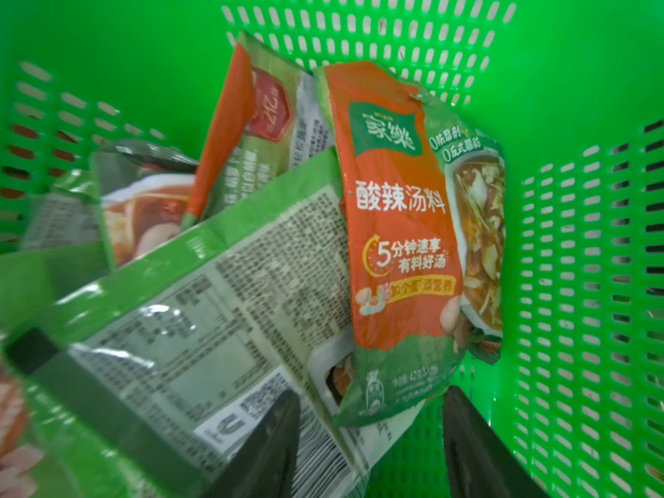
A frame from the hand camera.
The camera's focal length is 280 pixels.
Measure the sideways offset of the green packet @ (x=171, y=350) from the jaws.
5.7 cm to the left, more or less.

